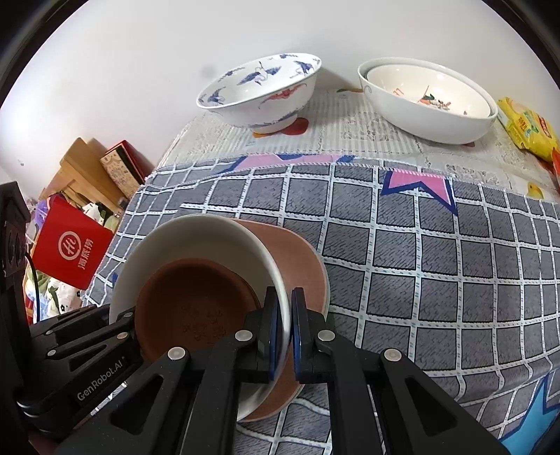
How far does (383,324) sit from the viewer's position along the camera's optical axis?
13.7 centimetres

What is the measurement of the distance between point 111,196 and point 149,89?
446mm

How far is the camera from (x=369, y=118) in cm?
24.8

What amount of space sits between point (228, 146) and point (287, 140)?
9.2cm

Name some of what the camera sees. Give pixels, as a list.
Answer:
- red box (72, 247)

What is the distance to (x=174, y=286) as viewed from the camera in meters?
0.111

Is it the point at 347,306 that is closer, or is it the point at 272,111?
the point at 347,306

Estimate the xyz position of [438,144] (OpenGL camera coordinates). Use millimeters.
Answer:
(190, 117, -197)

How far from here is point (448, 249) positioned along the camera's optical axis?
0.480ft

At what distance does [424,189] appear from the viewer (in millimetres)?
171

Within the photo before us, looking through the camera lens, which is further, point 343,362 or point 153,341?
point 153,341

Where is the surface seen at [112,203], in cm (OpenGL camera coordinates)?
(-62.9, 12.8, -59.9)

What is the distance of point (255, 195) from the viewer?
0.677 feet

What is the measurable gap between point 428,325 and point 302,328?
0.114 m

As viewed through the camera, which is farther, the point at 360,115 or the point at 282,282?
the point at 360,115

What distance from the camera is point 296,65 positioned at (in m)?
0.256

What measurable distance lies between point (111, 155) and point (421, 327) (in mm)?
792

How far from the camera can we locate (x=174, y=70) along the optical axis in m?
0.296
